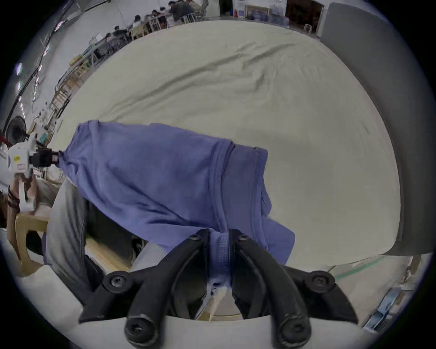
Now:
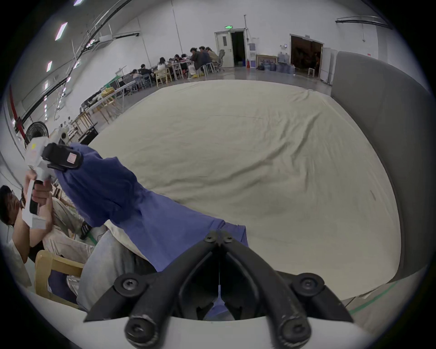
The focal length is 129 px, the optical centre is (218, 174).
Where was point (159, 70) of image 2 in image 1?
[135, 27]
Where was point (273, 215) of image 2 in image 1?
[201, 113]
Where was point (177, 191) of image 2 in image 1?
[112, 113]
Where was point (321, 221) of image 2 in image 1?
[281, 125]
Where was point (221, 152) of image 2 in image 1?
[161, 70]
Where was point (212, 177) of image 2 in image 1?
[144, 91]
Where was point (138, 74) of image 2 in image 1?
[113, 36]
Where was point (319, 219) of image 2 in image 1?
[277, 122]
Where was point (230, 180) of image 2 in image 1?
[161, 89]
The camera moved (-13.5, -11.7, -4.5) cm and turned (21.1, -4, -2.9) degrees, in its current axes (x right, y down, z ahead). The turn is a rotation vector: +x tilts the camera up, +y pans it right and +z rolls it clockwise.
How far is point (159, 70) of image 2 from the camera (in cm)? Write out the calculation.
Match in image 1: (135, 27)
Lens distortion: too large to triangulate
Estimated depth ≈ 362.6 cm
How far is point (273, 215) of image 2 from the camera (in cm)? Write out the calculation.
Match in image 1: (201, 113)
Lens distortion: too large to triangulate
Estimated depth ≈ 26.7 cm
